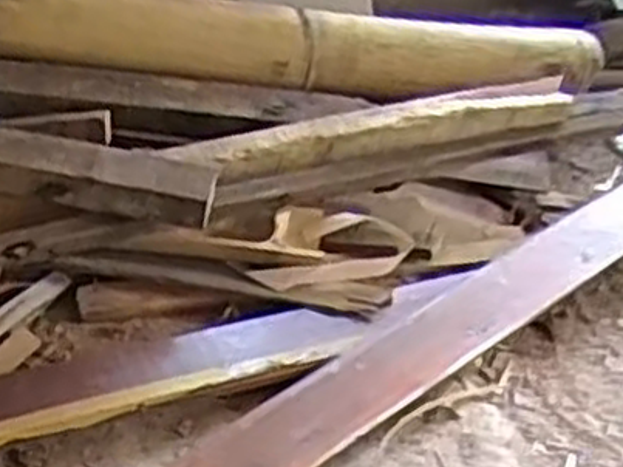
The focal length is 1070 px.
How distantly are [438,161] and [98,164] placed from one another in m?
0.548

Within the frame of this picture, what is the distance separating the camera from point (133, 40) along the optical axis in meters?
1.486

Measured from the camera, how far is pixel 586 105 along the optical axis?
1735 mm

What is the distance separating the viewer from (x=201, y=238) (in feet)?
4.235

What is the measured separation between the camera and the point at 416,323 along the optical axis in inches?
51.49

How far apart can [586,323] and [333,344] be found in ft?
1.284

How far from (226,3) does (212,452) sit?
2.353 feet

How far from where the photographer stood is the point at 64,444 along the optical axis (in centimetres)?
107.3

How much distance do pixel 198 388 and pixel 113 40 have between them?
56.0cm

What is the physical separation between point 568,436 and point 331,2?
0.986 meters

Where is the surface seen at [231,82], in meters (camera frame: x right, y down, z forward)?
(-0.117, -0.210, 1.538)

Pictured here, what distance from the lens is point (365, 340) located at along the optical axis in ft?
4.123

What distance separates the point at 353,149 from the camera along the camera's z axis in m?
1.430

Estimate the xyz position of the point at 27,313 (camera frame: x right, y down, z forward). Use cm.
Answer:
(-32.8, 9.0, 120.6)

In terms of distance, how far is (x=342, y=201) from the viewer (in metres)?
1.414

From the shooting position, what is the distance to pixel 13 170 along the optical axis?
115.7 centimetres

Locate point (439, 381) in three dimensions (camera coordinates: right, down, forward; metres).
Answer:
(0.139, 0.167, 1.244)
